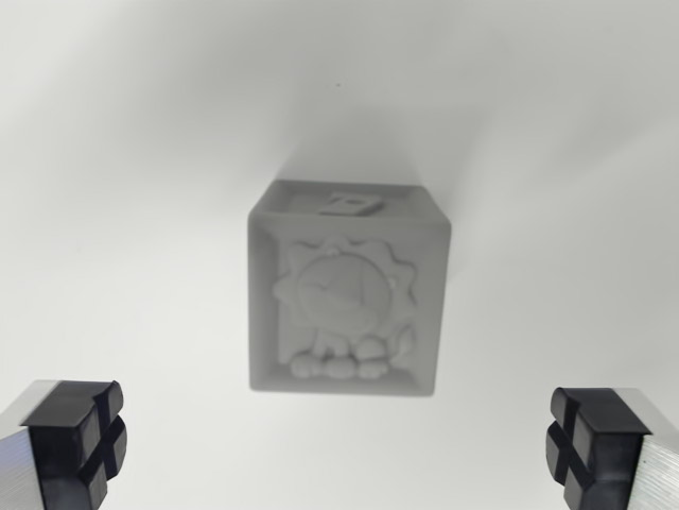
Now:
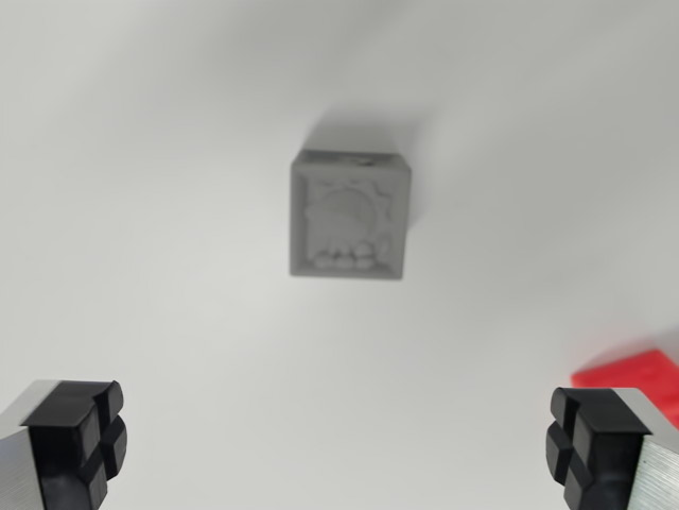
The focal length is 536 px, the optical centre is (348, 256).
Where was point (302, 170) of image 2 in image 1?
[269, 224]
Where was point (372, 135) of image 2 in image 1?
[383, 159]
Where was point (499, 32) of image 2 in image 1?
[582, 0]
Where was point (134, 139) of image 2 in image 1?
[24, 165]
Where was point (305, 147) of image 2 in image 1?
[276, 177]
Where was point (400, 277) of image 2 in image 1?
[430, 393]
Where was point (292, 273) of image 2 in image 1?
[255, 387]
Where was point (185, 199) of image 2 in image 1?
[104, 252]
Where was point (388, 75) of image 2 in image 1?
[408, 68]
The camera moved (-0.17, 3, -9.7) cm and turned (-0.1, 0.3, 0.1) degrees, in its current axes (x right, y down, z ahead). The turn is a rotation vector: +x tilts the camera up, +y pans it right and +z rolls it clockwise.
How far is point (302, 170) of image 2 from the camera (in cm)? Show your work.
In image 1: (269, 224)
Lens distortion: small
Without the rotation = (269, 224) rotated by (0.1, -0.3, -0.1) degrees = (266, 223)
Shift in y = 223 - 170 = 53 px
Pixels from centre = 223 - 256 = -33 px
Depth = (focal length * move down - pixels from centre * move ahead) / shift = (536 * 3 - (-33) * (-9.7)) / 53 = (1608 - 320.1) / 53 = 1287.9 / 53 = 24.3 cm
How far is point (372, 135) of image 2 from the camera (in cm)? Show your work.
In image 1: (383, 159)
Lens distortion: small
Without the rotation = (383, 159) rotated by (0.1, -0.3, -0.1) degrees = (380, 158)
Shift in y = 158 - 135 = 23 px
Pixels from centre = 158 - 256 = -98 px
Depth = (focal length * move down - pixels from centre * move ahead) / shift = (536 * 3 - (-98) * (-9.7)) / 23 = (1608 - 950.6) / 23 = 657.4 / 23 = 28.6 cm
